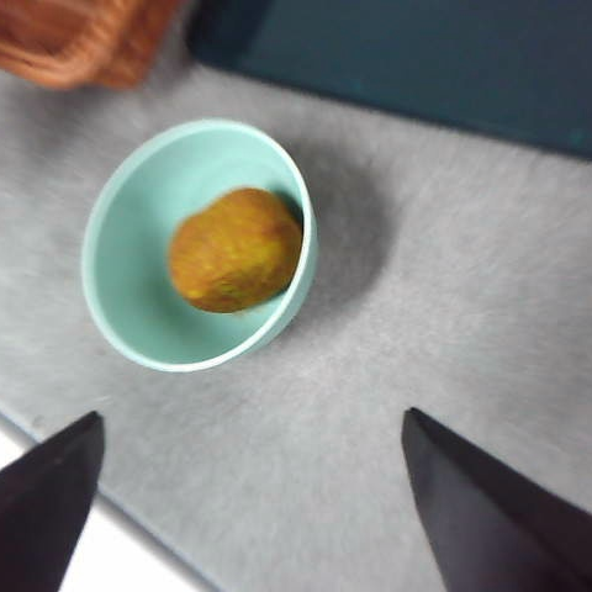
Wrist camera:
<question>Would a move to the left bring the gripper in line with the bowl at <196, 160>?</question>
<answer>yes</answer>
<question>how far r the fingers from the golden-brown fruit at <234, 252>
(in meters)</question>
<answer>~0.144 meters</answer>
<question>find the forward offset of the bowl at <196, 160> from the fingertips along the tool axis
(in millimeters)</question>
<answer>~189 millimeters</answer>
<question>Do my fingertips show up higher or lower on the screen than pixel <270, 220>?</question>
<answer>lower</answer>
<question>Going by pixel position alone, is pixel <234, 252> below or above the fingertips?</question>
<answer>above</answer>
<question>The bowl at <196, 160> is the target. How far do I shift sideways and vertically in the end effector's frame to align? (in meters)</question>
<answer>left by 0.029 meters, up by 0.033 meters</answer>
